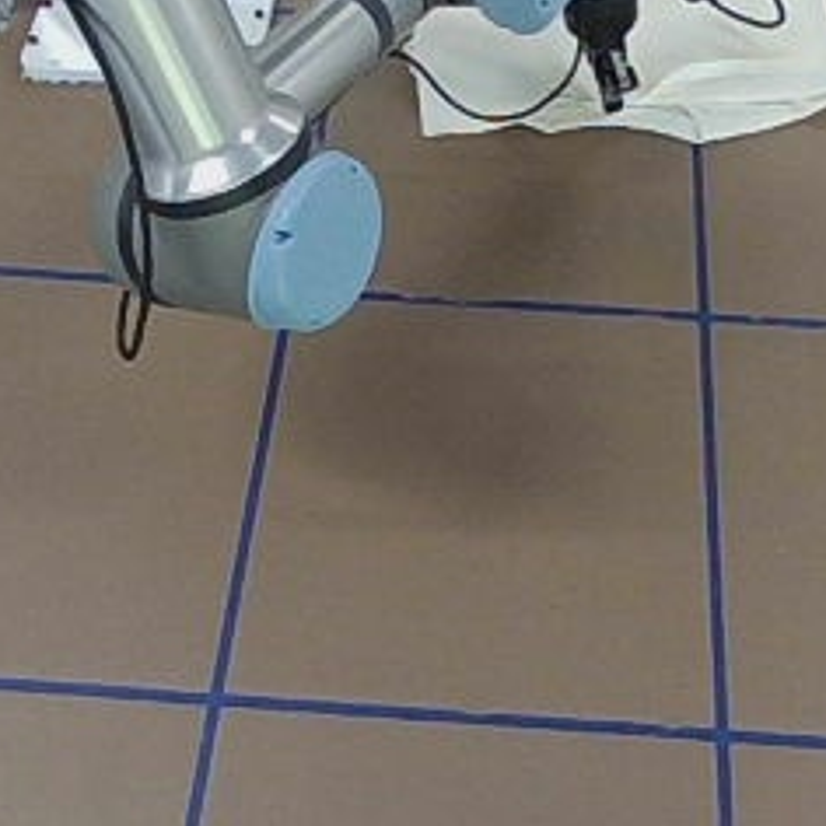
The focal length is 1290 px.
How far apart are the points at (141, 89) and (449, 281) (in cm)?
54.9
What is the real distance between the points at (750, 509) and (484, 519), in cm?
23.0
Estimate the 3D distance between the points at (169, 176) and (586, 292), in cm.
56.0
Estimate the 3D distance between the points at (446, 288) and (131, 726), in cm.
49.2
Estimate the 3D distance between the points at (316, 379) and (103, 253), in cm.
35.4
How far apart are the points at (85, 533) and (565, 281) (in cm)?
50.2
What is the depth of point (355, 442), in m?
1.156
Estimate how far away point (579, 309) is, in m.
1.241
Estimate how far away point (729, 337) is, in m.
1.223
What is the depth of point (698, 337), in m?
1.225
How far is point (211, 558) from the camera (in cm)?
109.0
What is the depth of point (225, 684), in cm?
102.8
